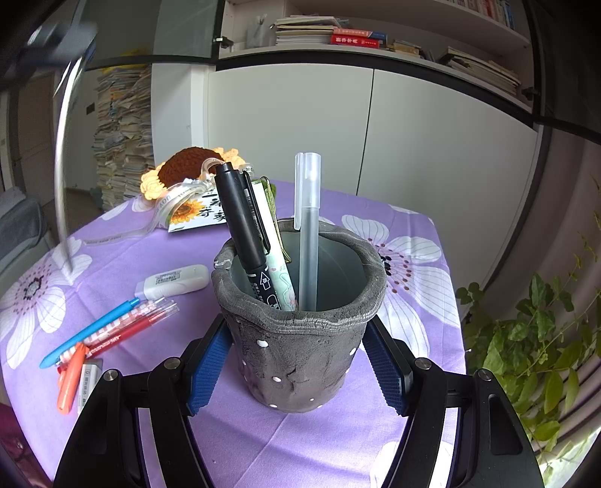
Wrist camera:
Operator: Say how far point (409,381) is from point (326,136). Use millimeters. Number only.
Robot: 630
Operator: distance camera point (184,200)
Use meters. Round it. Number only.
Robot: 0.27
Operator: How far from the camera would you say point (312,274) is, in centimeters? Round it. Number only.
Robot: 11
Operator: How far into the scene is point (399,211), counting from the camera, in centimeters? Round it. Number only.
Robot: 40
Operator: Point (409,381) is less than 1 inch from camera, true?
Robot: No.
